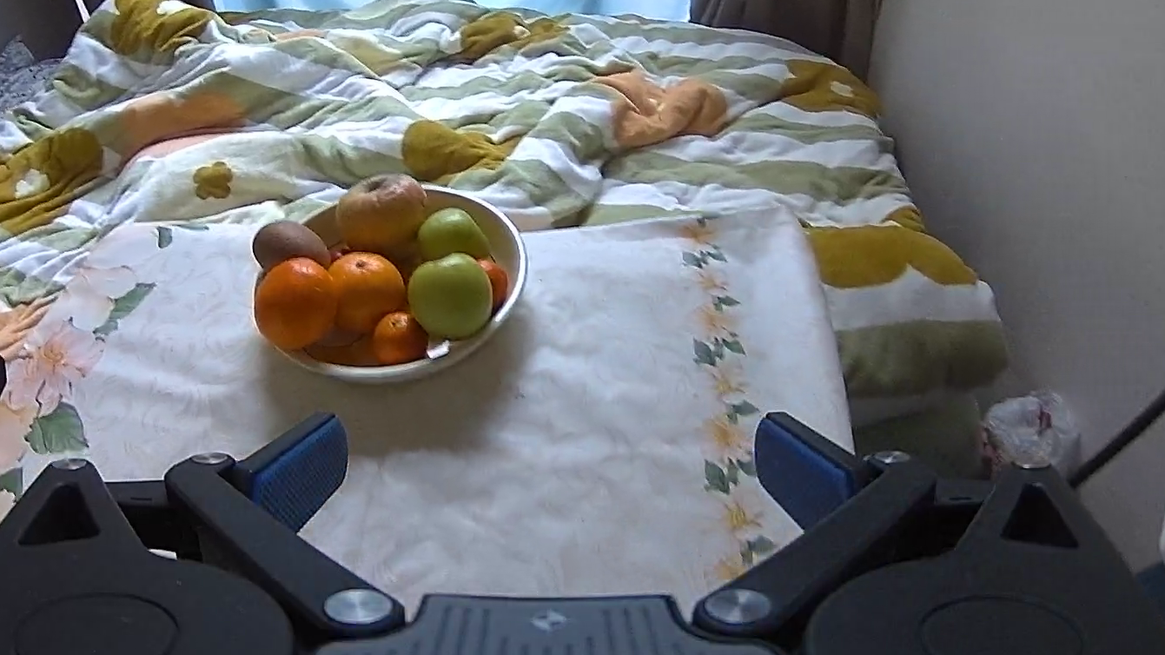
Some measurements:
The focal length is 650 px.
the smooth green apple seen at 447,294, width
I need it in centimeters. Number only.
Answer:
5.1
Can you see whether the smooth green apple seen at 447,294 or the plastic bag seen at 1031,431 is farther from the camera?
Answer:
plastic bag
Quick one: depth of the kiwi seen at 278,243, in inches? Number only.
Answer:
16.4
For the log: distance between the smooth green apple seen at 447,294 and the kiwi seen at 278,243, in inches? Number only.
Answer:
5.1
